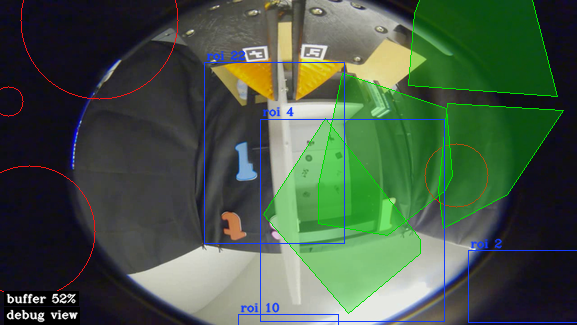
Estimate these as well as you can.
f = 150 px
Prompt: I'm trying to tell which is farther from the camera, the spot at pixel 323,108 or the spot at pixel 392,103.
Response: The spot at pixel 392,103.

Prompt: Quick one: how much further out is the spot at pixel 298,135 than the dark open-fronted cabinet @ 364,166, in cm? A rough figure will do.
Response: 22 centimeters.

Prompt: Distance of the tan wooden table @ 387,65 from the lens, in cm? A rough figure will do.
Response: 50 centimeters.

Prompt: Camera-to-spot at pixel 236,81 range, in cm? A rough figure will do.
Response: 69 centimeters.

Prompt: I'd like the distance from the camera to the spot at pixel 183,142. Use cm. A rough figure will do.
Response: 84 centimeters.

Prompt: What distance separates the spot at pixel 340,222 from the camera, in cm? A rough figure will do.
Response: 62 centimeters.

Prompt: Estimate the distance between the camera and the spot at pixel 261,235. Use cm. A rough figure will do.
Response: 86 centimeters.

